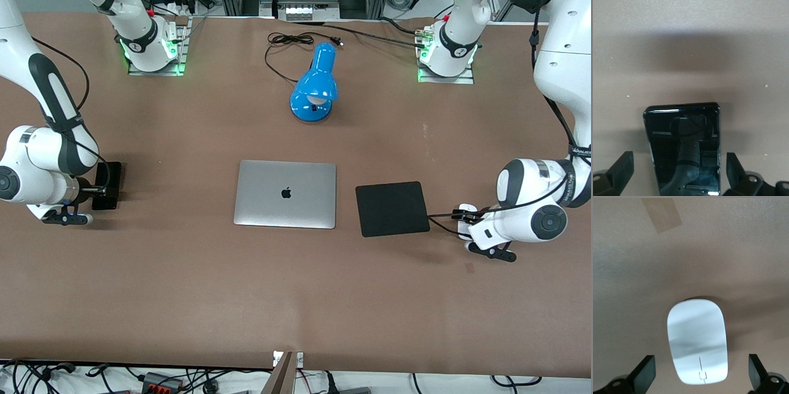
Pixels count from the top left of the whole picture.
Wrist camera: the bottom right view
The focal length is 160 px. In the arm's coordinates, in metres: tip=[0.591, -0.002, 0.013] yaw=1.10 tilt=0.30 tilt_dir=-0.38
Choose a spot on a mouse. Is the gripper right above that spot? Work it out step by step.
Mouse: pixel (698, 346)
Where the gripper would land: (702, 351)
Offset right in the image ≈ -0.005 m
Offset up in the image ≈ 0.007 m
Image right, in the arm's axes = (cos(yaw), sin(yaw)) = (cos(1.10), sin(1.10)) = (0.454, 0.891)
Image up, in the arm's axes = (-sin(yaw), cos(yaw)) = (-0.891, 0.454)
Move = offset right × image right + offset up × image up = -0.005 × (0.454, 0.891) + 0.007 × (-0.891, 0.454) = (-0.009, -0.001) m
Target = tip + move = (0.591, -0.002) + (-0.009, -0.001) = (0.582, -0.003) m
Distance to move = √((-0.009)² + (-0.001)²) = 0.009 m
Lined up (within 0.02 m)? 0.009 < 0.02, so yes
